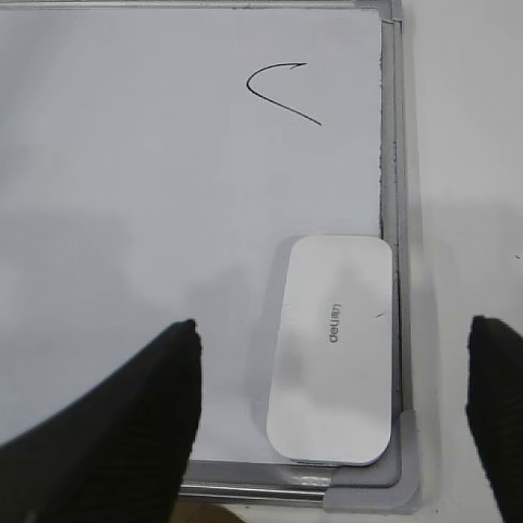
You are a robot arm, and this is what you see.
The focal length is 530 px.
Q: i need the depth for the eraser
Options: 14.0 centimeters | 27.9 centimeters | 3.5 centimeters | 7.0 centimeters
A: 27.9 centimeters
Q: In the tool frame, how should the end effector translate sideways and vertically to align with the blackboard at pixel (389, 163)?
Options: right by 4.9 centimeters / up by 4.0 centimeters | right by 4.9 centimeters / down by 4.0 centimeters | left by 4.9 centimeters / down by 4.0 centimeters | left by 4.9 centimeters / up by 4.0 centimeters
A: right by 4.9 centimeters / down by 4.0 centimeters
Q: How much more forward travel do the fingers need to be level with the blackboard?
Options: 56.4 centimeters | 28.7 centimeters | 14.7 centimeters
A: 28.7 centimeters
